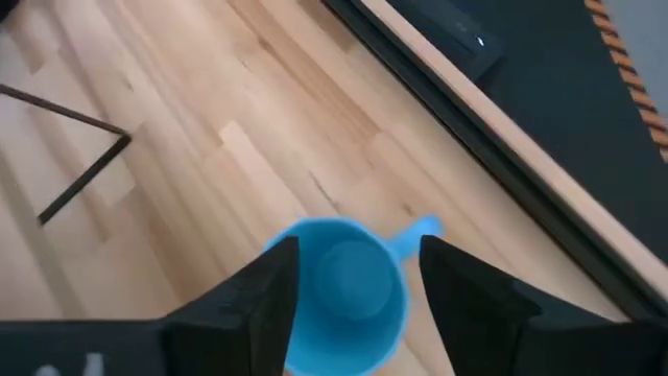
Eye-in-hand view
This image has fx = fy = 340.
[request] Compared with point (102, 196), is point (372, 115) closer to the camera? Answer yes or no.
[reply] yes
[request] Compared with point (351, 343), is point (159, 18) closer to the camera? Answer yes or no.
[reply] no
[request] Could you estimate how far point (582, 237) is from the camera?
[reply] 9.8 inches
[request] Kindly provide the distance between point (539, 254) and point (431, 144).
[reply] 4.7 inches
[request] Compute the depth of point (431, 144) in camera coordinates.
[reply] 11.4 inches
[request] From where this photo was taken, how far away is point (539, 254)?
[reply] 10.1 inches
